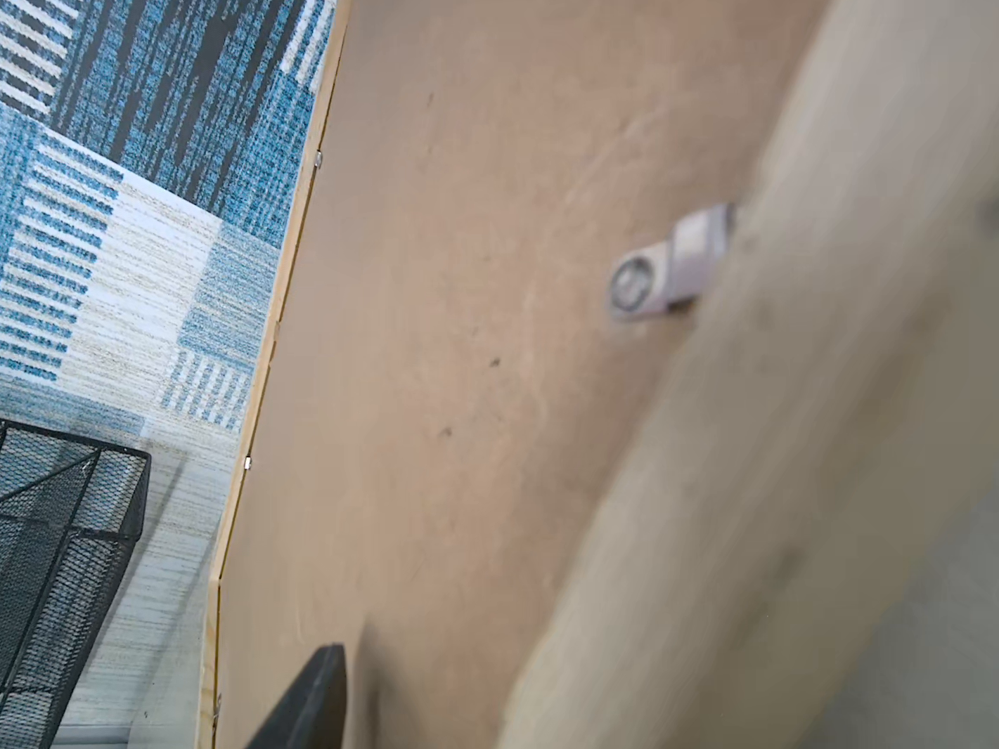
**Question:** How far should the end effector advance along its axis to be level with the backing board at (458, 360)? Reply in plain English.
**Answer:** The gripper's remaining advance to be level with the backing board at (458, 360) is 0.021 meters.

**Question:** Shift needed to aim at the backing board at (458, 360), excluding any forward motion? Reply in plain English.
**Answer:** Aiming the tool tip at the backing board at (458, 360) without moving forward requires 0.003 meters to the right and 0.054 meters up.

